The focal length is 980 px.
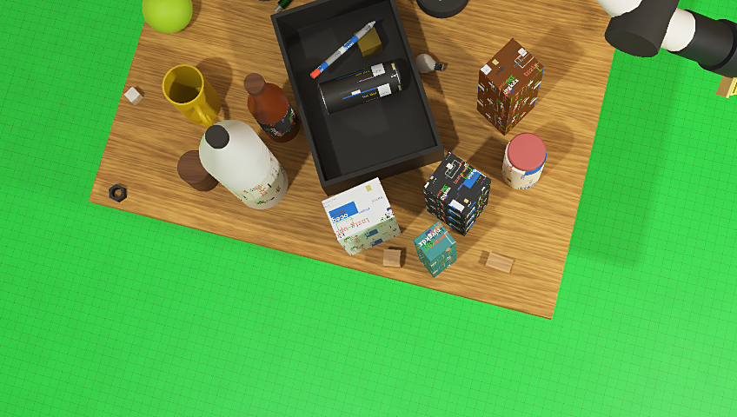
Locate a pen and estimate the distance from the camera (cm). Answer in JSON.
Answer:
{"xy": [342, 49], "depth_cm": 157.6}

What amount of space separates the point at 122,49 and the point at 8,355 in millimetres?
777

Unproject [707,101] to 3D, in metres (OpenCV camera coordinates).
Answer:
(0.772, -0.245, 2.229)

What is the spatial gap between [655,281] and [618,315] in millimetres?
113

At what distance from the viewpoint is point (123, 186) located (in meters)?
1.636

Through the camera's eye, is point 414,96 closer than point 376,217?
No

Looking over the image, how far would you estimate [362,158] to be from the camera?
5.262 ft

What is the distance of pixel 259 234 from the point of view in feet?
5.248

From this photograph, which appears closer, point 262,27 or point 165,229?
point 262,27

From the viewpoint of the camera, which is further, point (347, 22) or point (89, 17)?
point (89, 17)

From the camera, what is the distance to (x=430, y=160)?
61.76 inches

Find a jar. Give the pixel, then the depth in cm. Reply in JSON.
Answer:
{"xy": [523, 161], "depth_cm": 143.8}

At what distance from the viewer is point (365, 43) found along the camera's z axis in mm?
1602

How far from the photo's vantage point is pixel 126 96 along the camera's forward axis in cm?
164.3

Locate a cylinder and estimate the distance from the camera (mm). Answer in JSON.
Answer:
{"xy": [195, 172], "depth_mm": 1555}

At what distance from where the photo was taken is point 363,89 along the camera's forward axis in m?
1.573

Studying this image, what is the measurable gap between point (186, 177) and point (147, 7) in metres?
0.299

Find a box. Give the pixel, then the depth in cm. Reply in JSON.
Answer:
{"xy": [508, 86], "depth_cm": 139.5}

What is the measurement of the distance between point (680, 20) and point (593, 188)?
0.994 m

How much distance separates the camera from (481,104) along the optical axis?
1554mm

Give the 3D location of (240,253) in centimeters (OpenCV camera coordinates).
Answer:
(-29.7, 10.4, 226.4)
